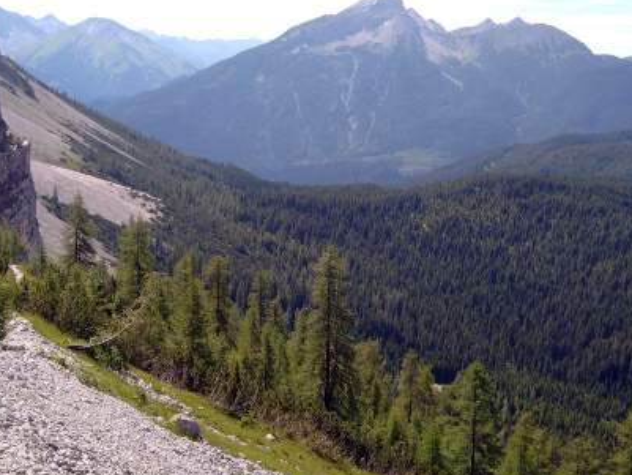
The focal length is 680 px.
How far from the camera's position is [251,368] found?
66.2 meters

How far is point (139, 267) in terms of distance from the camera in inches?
2832

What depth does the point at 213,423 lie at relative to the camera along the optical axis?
4322 cm

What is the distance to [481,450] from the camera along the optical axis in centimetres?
6894

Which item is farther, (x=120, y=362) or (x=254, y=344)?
(x=254, y=344)

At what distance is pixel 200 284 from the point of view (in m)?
68.5

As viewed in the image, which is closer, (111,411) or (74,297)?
(111,411)

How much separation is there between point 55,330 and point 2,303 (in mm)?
10377

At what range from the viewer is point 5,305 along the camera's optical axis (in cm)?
3920

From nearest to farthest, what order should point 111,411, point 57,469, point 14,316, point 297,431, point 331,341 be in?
point 57,469 < point 111,411 < point 14,316 < point 297,431 < point 331,341

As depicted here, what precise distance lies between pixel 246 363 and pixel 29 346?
30922mm

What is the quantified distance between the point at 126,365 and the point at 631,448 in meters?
52.3

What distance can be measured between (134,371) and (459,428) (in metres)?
34.6

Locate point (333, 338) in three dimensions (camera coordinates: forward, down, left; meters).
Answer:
(63.83, 9.40, -1.44)

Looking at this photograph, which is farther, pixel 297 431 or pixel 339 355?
pixel 339 355

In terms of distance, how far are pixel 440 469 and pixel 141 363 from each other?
31.0 m

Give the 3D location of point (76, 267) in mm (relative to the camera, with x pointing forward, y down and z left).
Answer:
(65705, 3058, 24079)

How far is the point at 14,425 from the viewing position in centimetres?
2456

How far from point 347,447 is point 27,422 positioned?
36.4m

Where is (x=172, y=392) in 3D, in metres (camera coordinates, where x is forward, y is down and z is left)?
(47.48, 11.05, 10.25)

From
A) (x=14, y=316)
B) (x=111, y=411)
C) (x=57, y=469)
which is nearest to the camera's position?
(x=57, y=469)

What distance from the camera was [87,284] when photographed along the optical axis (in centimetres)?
5942

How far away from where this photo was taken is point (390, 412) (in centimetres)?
7796
